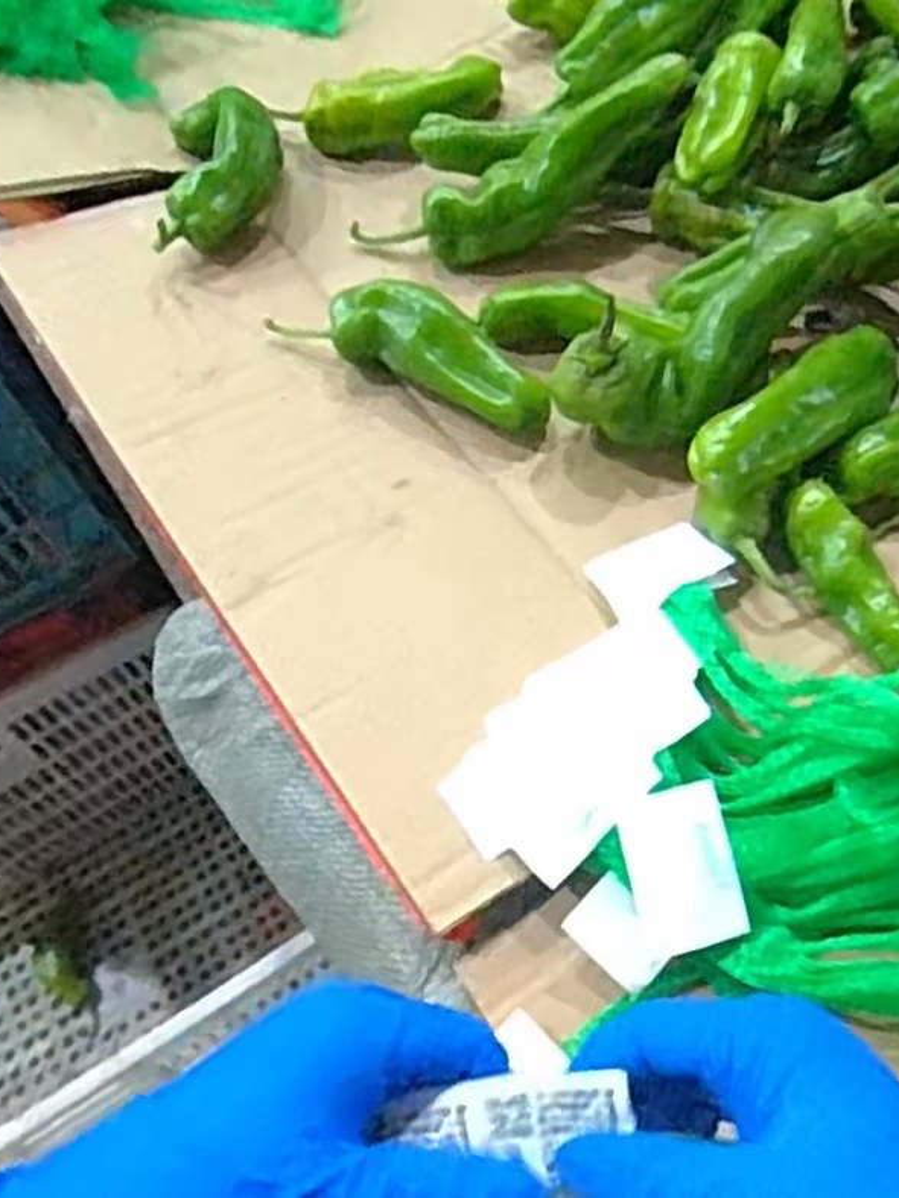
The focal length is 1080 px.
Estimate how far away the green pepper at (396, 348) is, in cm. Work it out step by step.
Edges: (264, 321), (539, 442)
Real size ≈ 15.7 cm
Size in pixels = √((539 - 264)² + (442 - 321)²) = 300 px
Distance from the camera = focal length × real size / size in pixels = 1080 × 15.7 / 300 = 56.5 cm
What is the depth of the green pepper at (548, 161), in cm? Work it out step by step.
Edges: (359, 244), (691, 63)
Real size ≈ 21.2 cm
Size in pixels = √((691 - 359)² + (244 - 63)²) = 378 px
Distance from the camera = focal length × real size / size in pixels = 1080 × 21.2 / 378 = 60.6 cm
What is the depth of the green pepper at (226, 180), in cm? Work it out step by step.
Edges: (218, 89), (218, 253)
Real size ≈ 9.7 cm
Size in pixels = 253 - 89 = 164 px
Distance from the camera = focal length × real size / size in pixels = 1080 × 9.7 / 164 = 63.9 cm
